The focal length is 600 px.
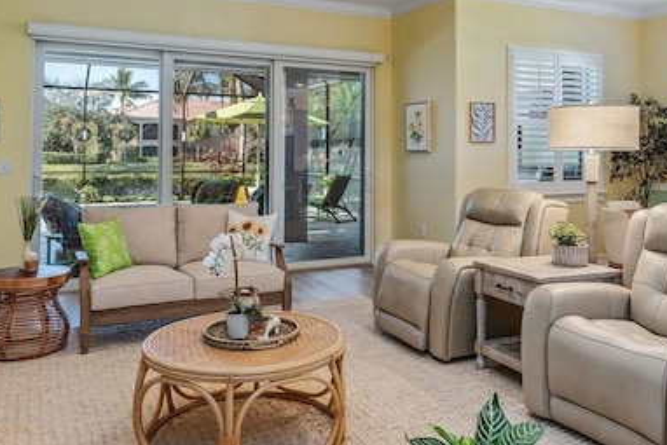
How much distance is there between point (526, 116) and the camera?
622 cm

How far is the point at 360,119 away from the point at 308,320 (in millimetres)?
4269

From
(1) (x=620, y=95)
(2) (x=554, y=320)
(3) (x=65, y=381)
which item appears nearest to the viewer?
(2) (x=554, y=320)

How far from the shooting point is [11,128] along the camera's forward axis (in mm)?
5226

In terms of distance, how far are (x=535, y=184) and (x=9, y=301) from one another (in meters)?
4.95

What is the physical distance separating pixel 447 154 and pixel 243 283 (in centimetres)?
276

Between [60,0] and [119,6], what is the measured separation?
1.63 feet

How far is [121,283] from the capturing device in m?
3.91

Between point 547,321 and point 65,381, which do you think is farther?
point 65,381

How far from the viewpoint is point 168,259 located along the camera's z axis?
445cm

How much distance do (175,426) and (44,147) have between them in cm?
358

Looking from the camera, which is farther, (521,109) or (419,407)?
(521,109)

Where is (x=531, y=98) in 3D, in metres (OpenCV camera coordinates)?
(2.11, -1.32, 6.24)

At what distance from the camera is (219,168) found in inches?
246

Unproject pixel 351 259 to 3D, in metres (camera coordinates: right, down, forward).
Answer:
(0.22, 0.41, 6.94)

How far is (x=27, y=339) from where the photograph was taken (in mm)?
3799

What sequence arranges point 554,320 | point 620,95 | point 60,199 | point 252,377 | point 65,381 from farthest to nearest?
1. point 620,95
2. point 60,199
3. point 65,381
4. point 554,320
5. point 252,377

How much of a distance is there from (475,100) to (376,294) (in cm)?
267

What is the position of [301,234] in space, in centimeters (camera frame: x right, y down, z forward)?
(-35, 12, 671)

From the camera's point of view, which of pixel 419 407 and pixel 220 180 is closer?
pixel 419 407

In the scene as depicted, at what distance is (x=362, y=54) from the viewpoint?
6582 mm

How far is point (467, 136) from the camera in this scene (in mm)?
5929

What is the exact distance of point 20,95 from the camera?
17.2 ft
